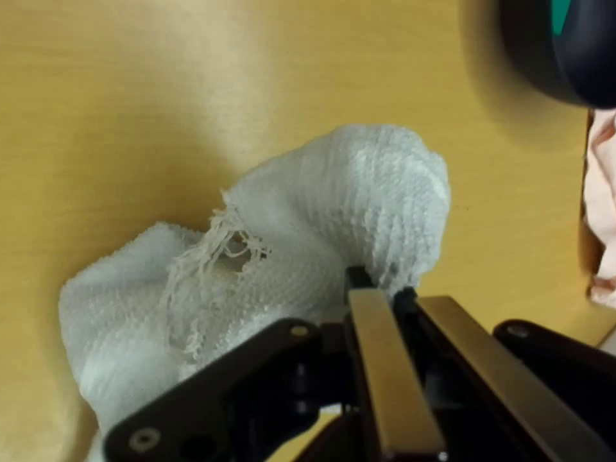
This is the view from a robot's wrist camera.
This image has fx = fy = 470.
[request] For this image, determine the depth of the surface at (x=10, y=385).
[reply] 27.5 cm
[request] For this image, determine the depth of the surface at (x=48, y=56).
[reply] 24.8 cm
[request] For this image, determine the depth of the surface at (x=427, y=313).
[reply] 13.3 cm
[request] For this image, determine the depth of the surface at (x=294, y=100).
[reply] 32.3 cm
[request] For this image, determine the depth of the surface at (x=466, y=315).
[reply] 13.2 cm
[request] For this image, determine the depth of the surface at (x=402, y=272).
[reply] 15.3 cm
